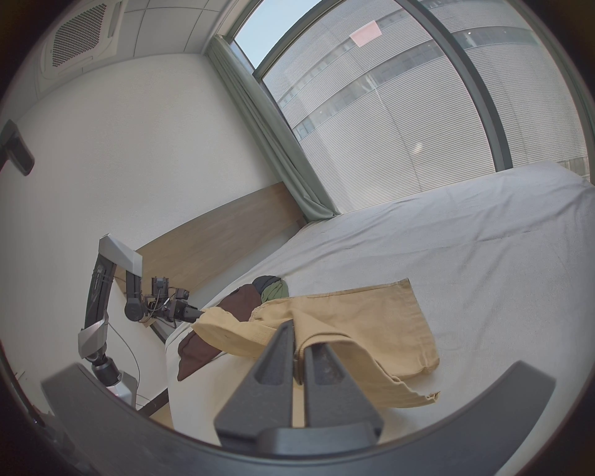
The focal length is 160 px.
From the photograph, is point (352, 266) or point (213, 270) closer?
point (352, 266)

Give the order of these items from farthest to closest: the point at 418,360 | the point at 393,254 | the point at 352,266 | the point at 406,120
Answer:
the point at 406,120 > the point at 352,266 > the point at 393,254 > the point at 418,360

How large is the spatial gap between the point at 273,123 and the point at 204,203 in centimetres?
86.1

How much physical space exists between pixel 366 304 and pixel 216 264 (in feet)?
3.015

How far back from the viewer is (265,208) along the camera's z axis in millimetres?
1290

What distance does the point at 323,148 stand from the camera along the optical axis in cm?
126.4

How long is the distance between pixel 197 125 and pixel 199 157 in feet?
1.112

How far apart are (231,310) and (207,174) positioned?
1003mm

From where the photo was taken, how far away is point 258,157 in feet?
4.567

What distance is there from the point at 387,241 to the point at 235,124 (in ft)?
5.261

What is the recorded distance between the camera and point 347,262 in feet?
1.869

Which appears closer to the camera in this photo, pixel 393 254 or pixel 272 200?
pixel 393 254

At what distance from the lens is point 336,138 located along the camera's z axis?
3.792ft

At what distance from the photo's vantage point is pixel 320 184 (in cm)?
127.9

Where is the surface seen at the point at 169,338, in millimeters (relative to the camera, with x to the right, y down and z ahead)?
(-673, 528, 618)

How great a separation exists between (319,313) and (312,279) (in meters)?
0.209

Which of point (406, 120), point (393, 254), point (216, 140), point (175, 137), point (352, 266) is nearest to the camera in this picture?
point (393, 254)

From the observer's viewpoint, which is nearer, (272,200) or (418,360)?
(418,360)

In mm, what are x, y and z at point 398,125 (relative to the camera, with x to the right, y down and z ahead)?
(694, -763, 836)

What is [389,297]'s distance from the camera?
32.4 cm

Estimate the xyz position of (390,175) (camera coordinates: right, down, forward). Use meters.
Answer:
(0.700, -0.467, 1.049)

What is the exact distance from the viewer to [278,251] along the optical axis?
110.7 cm

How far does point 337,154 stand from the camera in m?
1.220
